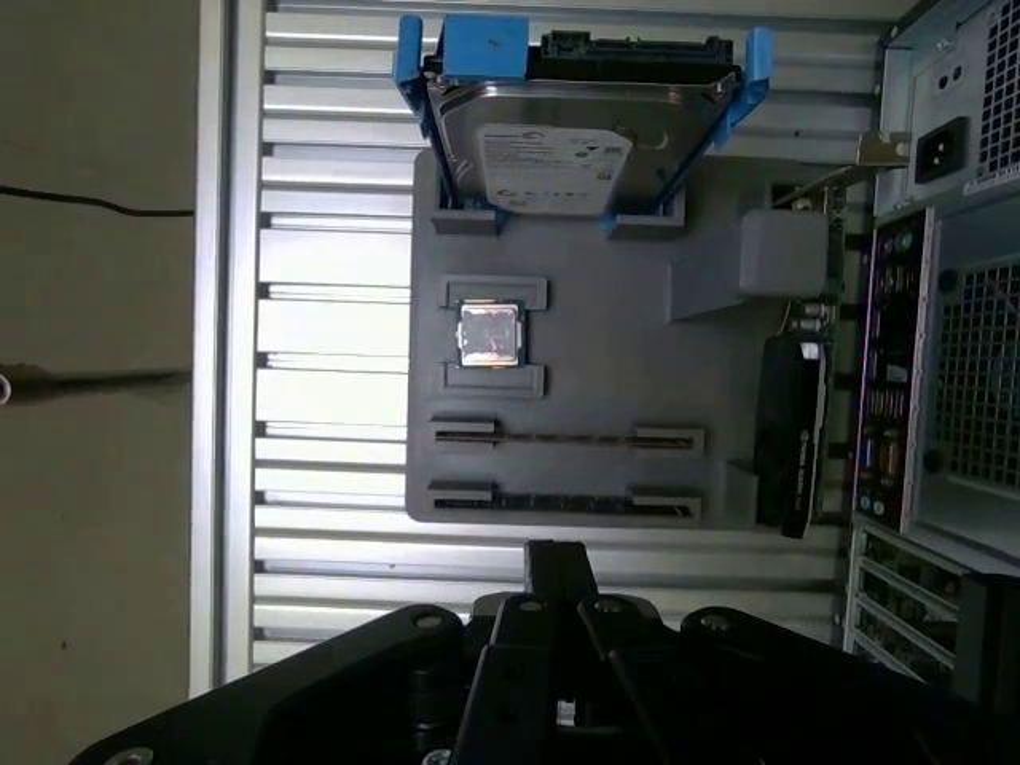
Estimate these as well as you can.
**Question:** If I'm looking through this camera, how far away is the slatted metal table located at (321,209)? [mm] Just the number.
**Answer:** 352

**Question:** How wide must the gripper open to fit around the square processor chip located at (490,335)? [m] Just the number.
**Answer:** 0.035

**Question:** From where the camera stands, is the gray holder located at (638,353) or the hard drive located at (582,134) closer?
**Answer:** hard drive

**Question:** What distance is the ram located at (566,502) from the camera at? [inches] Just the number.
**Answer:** 13.7

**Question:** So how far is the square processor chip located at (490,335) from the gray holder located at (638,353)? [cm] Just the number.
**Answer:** 8.2

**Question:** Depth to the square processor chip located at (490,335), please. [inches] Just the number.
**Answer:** 13.2

